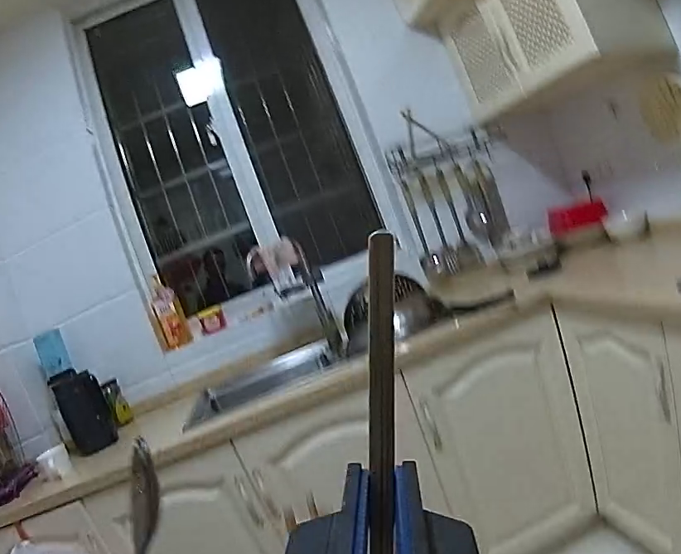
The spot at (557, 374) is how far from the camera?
It's 123 cm away.

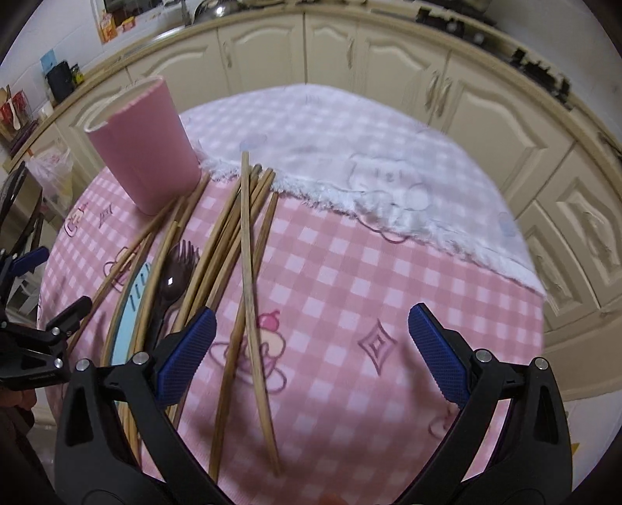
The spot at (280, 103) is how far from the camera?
It's 28 cm away.

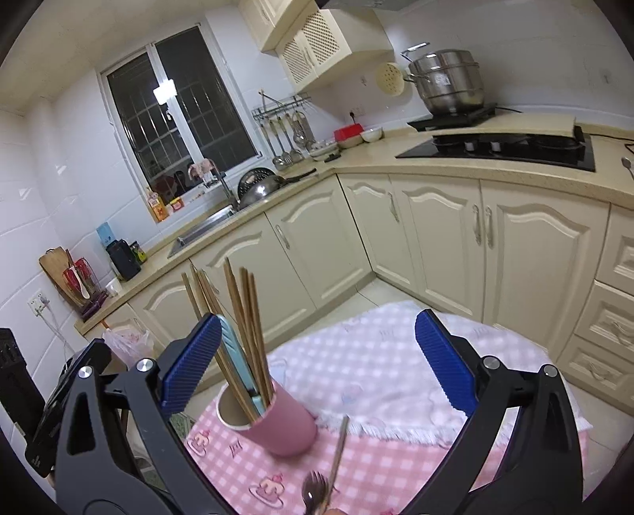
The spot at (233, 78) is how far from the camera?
It's 136 cm away.

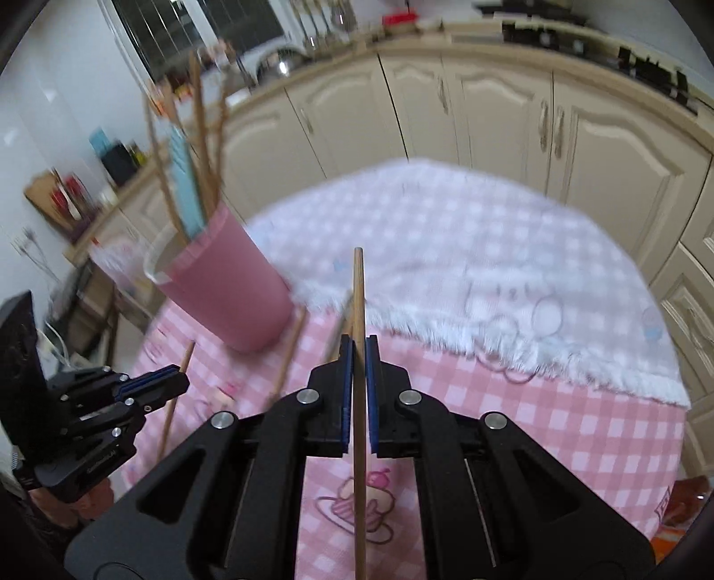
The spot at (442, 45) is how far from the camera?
It's 59 cm away.

